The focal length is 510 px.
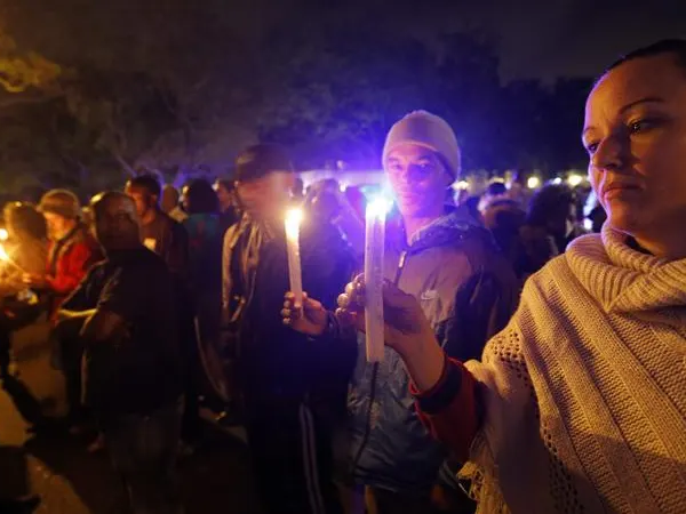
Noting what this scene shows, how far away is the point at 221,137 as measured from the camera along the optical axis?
23.9 m

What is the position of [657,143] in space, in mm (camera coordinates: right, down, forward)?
(802, -289, 1272)

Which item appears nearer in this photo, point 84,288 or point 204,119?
point 84,288

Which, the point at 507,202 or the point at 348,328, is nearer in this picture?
the point at 348,328

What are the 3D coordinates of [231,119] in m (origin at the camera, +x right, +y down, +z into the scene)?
(-4.96, -6.15, 22.85)

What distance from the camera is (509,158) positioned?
3129 cm

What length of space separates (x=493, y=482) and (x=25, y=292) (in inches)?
221

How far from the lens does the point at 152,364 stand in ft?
10.9

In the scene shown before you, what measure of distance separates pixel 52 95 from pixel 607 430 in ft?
59.8

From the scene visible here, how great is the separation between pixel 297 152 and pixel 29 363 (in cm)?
1812

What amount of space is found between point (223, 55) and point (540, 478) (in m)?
22.3

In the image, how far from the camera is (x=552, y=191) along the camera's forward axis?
19.4ft

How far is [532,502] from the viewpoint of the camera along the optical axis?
1.49 metres

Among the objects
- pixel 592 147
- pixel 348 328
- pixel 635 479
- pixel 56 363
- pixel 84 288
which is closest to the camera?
pixel 635 479

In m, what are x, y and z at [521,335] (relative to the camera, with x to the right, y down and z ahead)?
(0.57, 0.25, 1.60)

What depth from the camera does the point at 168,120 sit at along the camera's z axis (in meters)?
22.9

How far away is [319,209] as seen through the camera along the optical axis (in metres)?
3.91

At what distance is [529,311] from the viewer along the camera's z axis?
1646 millimetres

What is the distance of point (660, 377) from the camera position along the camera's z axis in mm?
1262

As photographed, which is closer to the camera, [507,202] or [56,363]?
[56,363]

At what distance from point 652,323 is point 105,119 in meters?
21.5

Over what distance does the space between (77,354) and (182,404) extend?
1.87 metres

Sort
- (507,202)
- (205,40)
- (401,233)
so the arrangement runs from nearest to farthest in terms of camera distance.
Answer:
(401,233) → (507,202) → (205,40)
